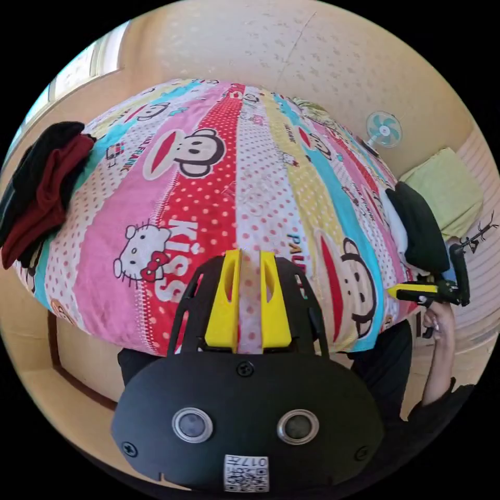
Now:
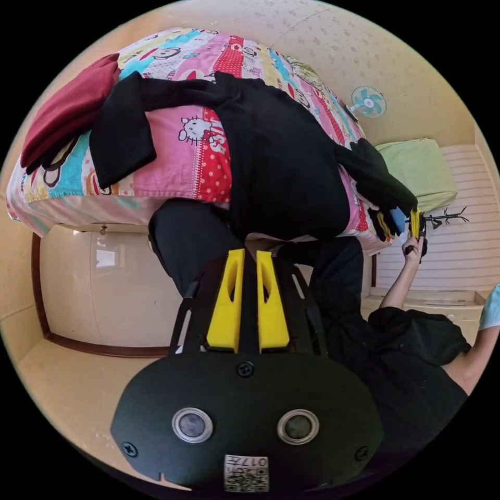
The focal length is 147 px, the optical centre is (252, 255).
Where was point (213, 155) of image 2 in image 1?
[165, 309]
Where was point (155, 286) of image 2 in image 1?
hidden
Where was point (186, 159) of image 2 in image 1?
[130, 313]
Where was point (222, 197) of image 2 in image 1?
hidden
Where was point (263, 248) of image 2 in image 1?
hidden
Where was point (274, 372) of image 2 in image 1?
on the gripper
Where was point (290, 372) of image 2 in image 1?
on the gripper
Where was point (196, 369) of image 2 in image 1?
on the gripper
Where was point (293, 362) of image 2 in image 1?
on the gripper
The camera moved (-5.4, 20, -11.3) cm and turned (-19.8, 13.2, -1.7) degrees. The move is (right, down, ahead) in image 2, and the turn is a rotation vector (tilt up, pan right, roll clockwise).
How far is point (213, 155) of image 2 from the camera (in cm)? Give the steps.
Same point in image 1: (165, 309)
Lens distortion: too large to triangulate
Depth by eye ~ 23.8 cm
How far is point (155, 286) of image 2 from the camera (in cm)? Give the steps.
Same point in image 1: hidden, so can't triangulate
Depth by eye ~ 75.2 cm
